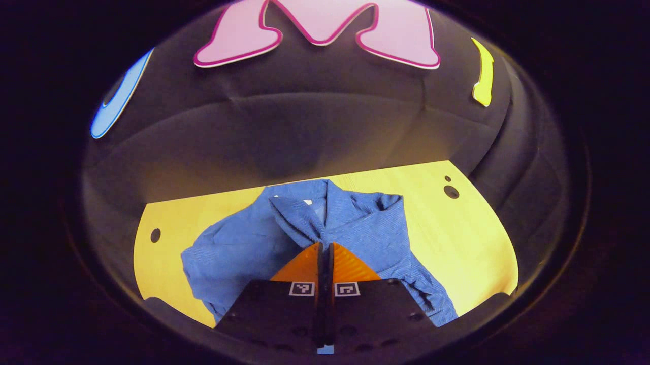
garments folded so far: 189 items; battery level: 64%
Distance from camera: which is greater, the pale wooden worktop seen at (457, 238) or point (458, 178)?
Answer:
Point (458, 178).
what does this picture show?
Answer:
a blue piece of clothing lies crumpled on a yellowish tabletop, with a gripper with orange fingers in front of it and a dark backdrop with colourful letter shapes behind.
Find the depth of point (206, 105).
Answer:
Around 15.3 centimetres.
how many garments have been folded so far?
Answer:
189 items have been folded so far.
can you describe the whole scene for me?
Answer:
it's a wide, fisheye-style view of a yellowish table with a rumpled blue garment spread over it. a dark gripper with orange parts and two small black and white markers reaches in from the bottom. behind the table is a dark fabric-like backdrop with a big pink m and parts of blue and yellow shapes on it.
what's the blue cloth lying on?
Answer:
it's on a pale yellow, wood-looking tabletop with a few dark round spots near its edges.
